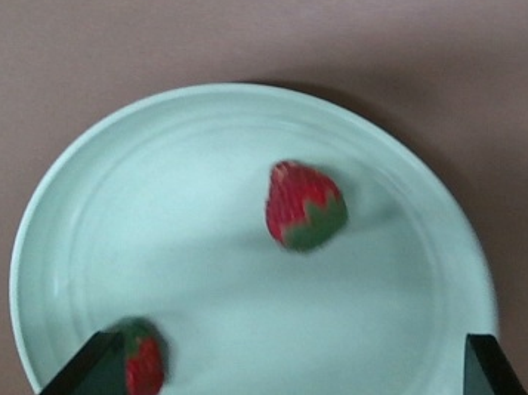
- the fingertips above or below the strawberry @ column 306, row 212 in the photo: below
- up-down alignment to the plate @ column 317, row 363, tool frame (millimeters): 47 down
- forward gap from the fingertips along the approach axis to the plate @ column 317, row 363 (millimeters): 80
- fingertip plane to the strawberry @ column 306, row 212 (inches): 2.0
